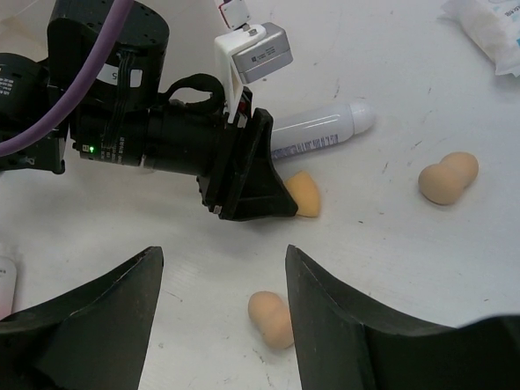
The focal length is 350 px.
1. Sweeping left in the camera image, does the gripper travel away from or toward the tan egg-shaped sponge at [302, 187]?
away from
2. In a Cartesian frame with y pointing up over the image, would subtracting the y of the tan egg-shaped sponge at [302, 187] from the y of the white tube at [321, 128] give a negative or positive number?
positive
